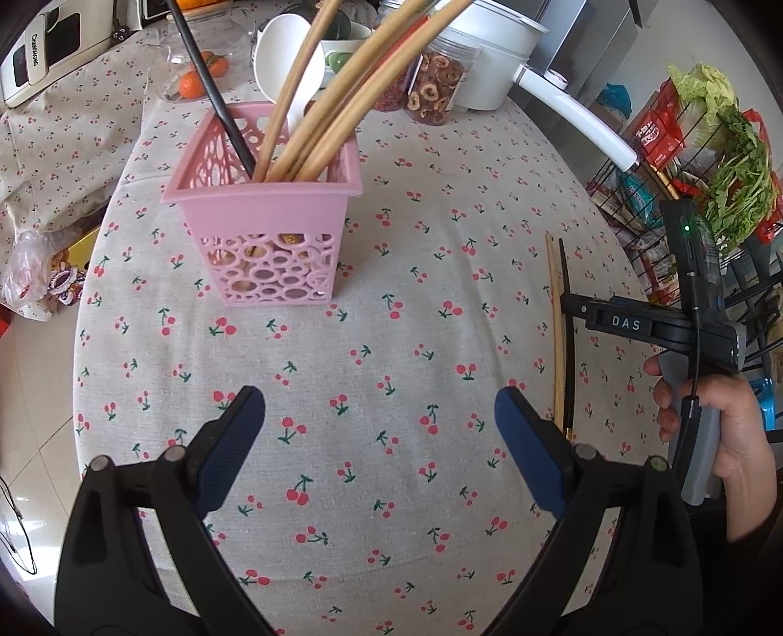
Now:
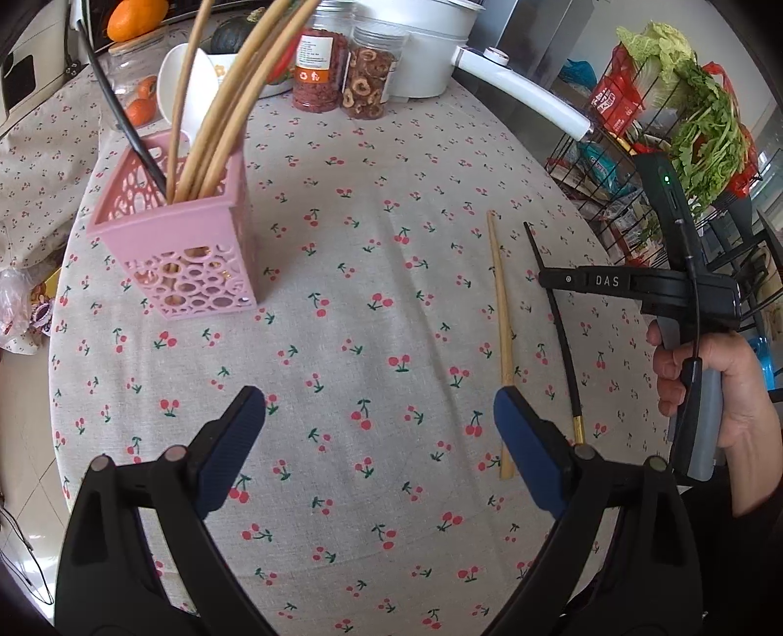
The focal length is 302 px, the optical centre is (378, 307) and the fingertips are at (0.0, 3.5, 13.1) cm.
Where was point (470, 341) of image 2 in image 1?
[527, 355]
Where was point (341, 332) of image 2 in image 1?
[413, 336]
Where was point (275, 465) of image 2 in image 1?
[340, 467]
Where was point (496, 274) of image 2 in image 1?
[551, 293]
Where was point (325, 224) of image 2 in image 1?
[396, 225]
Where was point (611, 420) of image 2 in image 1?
[635, 441]
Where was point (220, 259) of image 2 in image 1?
[314, 249]
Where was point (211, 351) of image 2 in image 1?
[276, 344]
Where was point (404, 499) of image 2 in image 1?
[461, 503]
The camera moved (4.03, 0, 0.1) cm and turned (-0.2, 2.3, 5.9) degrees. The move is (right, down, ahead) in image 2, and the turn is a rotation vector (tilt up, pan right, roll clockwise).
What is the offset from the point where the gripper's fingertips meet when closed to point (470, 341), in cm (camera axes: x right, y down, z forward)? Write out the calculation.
Match in image 1: (527, 355)
Lens distortion: too large to triangulate
Depth: about 20.8 cm
Right of the camera: about 6.6 cm
Down from the camera: about 2.4 cm
Offset = (right, down, depth) - fingertips = (6.6, 2.4, 20.8) - (0.0, 3.5, 13.1) = (6.6, -1.1, 7.7) cm
Between the fingers? no
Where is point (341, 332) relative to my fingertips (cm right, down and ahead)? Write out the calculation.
Match in image 1: (413, 336)
Lens distortion: small
With the camera's turn undone = (413, 336) rotated by (0.2, -2.3, -5.9) degrees = (404, 332)
Parallax in x = 404 - 341 = 63 px
Pixels from centre = 404 - 378 = 26 px
Depth = (focal length * move right - pixels from centre * move ahead) / parallax = (302 * 4.03 - 26 * 0.1) / 63 = (1217.06 - 2.6) / 63 = 1214.46 / 63 = 19.3 cm
Right of the camera = (x - centre x) * depth / focal length = (341 - 378) * 19.3 / 302 = -2.4 cm
Down from the camera = (y - centre y) * depth / focal length = (332 - 307) * 19.3 / 302 = 1.6 cm
Offset = (right, down, depth) - fingertips = (-2.4, 1.6, 19.3) - (0.0, 3.5, 13.1) = (-2.4, -1.9, 6.2) cm
Between the fingers? no
